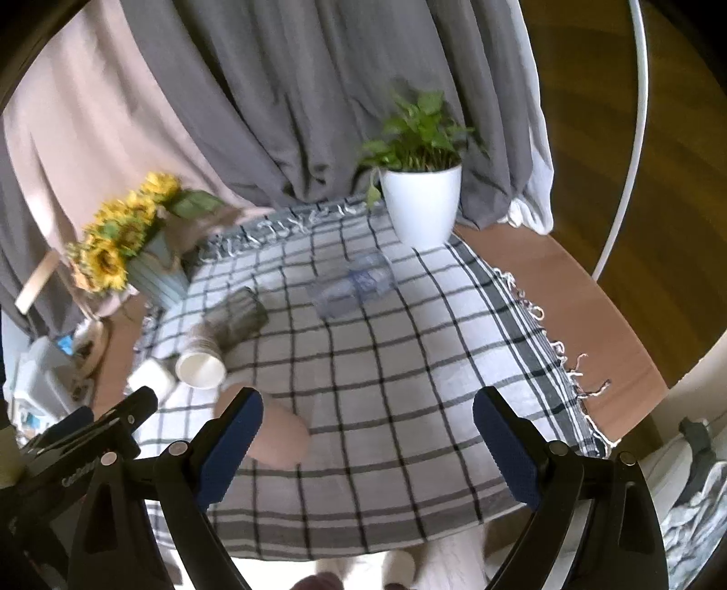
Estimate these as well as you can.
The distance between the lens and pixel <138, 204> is 13.7 in.
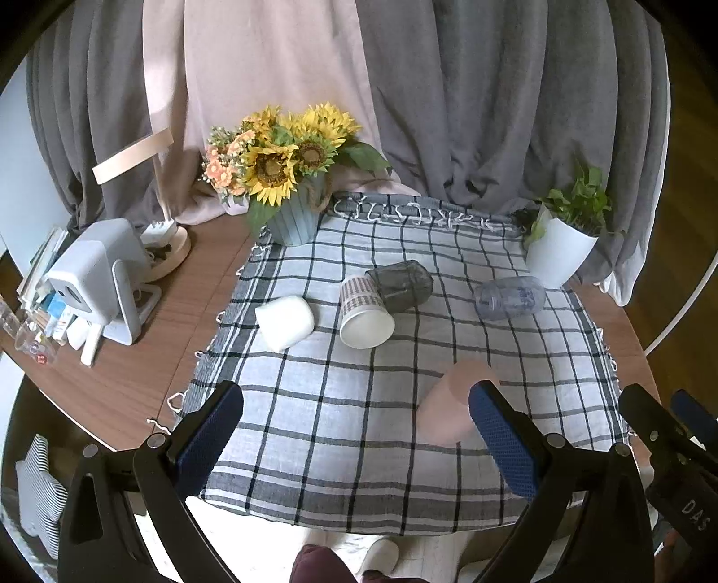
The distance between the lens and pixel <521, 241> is 22.4 in.
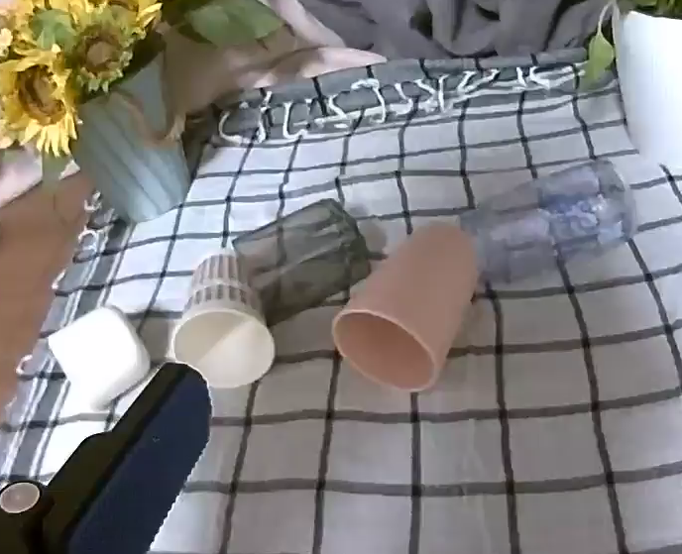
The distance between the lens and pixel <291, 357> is 17.8 in.
